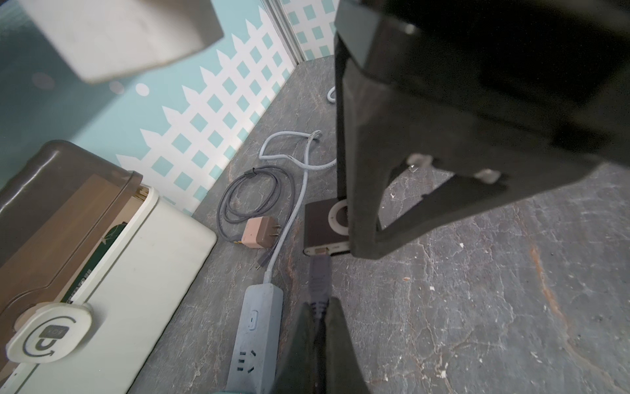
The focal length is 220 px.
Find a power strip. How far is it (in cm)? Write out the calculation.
Position in the image: (254, 355)
Opposite edges: (236, 335), (278, 343)
Size in the image = √((278 − 236)² + (343 − 335)²) = 43 px
Real size ≈ 4.9 cm
Distance = focal length × real size ÷ size in the image = 220 × 4.9 ÷ 43 = 25.1 cm
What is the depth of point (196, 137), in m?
0.510
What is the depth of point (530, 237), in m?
0.210
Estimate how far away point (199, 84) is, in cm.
49.9
